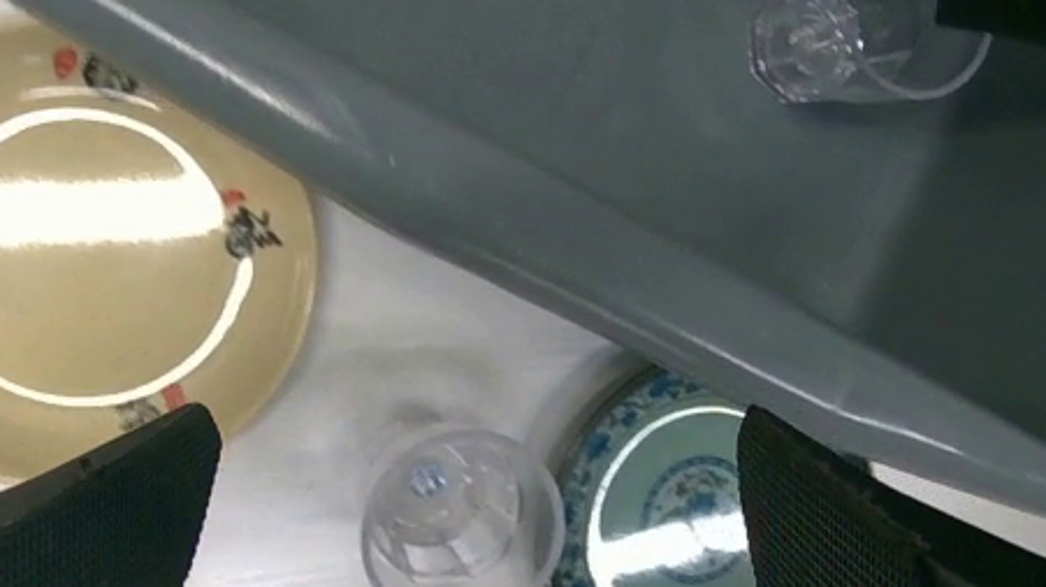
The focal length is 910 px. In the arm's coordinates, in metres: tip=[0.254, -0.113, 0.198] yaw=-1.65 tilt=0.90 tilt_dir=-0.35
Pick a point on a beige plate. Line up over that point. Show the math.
Beige plate: pixel (52, 258)
Going straight down, the gripper lands at: (325, 348)
Gap right in the picture ≈ -0.090 m
Gap up in the picture ≈ 0.031 m
Picture right, in the arm's axes = (cos(yaw), sin(yaw)) = (cos(-1.65), sin(-1.65)) = (-0.079, -0.997)
Picture up, in the arm's axes = (-sin(yaw), cos(yaw)) = (0.997, -0.079)
Move = gap right · picture right + gap up · picture up = -0.090 · (-0.079, -0.997) + 0.031 · (0.997, -0.079) = (0.038, 0.087) m
New position = tip + move = (0.254, -0.113) + (0.038, 0.087) = (0.292, -0.026) m
Distance to move = √(0.038² + 0.087²) = 0.095 m
Lined up already (within 0.02 m)? 0.095 ≥ 0.02, so no
